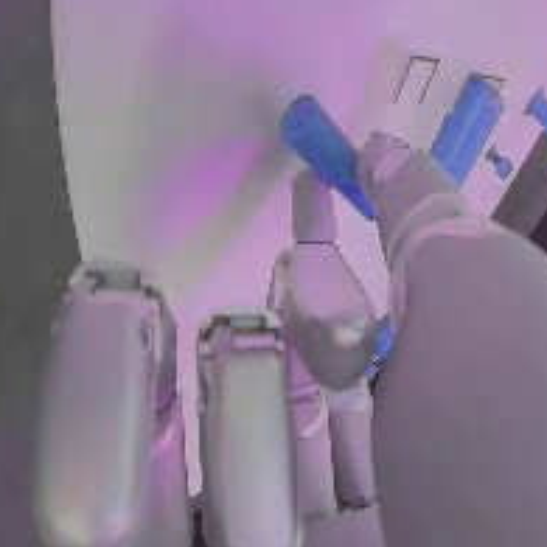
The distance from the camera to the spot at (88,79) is 9cm.
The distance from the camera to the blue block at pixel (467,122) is 15cm.
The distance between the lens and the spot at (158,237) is 13cm.
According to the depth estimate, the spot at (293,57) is 12cm from the camera.
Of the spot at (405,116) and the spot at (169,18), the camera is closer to the spot at (169,18).
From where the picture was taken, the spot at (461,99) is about 15cm away.
